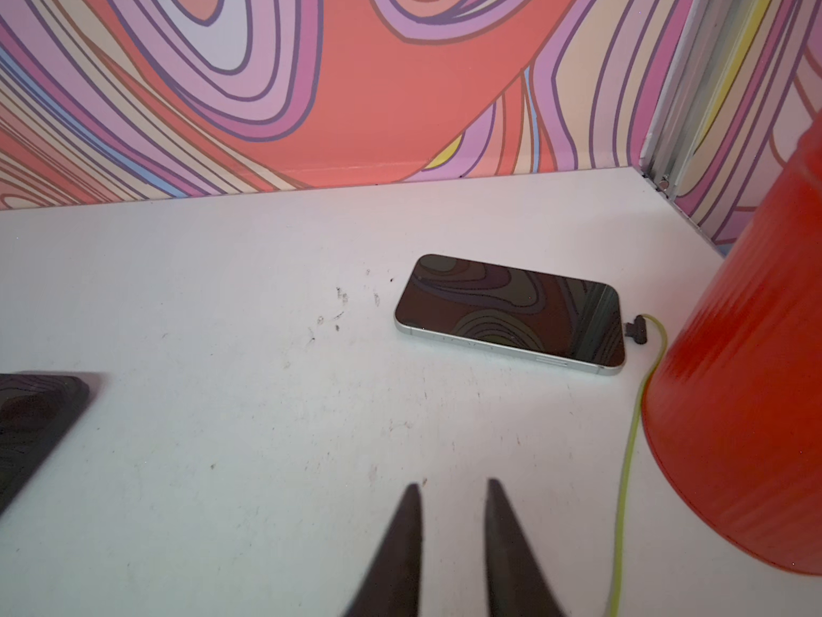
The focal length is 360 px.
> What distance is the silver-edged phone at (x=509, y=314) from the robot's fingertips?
Measured from the fingertips, the silver-edged phone at (x=509, y=314) is 16 cm away.
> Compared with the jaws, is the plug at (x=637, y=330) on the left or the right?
Relative to the gripper, the plug at (x=637, y=330) is on the right.
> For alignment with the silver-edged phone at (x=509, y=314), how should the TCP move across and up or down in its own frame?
In gripper coordinates, pointing the fingers straight at the silver-edged phone at (x=509, y=314) calls for a shift of 3 cm right and 3 cm down.
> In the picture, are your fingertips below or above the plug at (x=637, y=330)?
The fingertips appear below the plug at (x=637, y=330) in the picture.
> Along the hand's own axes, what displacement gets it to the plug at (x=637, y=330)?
In the gripper frame, the offset from the fingertips to the plug at (x=637, y=330) is 12 cm right, 4 cm down and 14 cm forward.
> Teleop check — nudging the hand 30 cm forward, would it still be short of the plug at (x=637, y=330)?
No.
